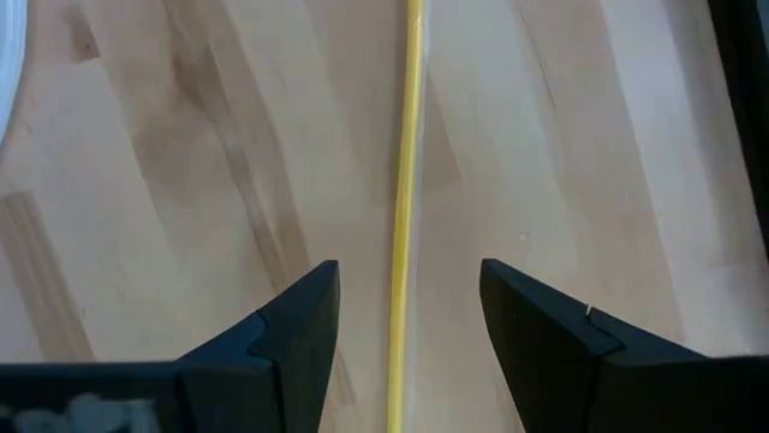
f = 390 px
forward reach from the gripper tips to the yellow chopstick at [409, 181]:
73 mm.
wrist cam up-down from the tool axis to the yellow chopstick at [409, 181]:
8 mm up.
